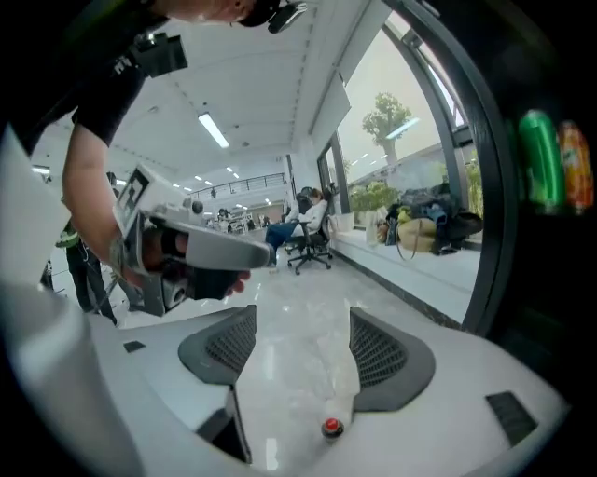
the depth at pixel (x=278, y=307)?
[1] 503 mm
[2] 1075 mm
2
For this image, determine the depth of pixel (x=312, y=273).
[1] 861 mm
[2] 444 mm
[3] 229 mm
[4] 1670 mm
4
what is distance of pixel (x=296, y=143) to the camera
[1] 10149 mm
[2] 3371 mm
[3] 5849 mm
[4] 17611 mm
2
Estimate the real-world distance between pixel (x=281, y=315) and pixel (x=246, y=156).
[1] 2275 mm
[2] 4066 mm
2
